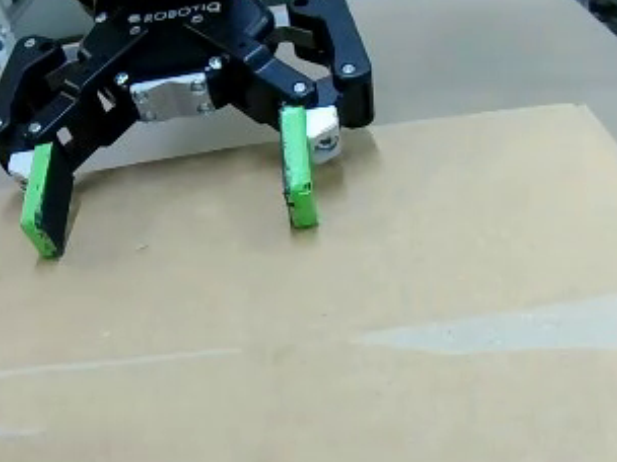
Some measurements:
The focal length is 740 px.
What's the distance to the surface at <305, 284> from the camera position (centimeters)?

Close to 21.8 centimeters.

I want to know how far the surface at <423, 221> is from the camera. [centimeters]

The depth is 24.1 centimeters.

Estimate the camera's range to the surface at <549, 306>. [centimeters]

Roughly 20.0 centimeters.

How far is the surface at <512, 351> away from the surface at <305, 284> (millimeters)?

Around 65 millimeters.

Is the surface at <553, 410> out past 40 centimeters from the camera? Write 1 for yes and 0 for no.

0

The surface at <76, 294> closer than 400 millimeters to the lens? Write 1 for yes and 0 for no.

1

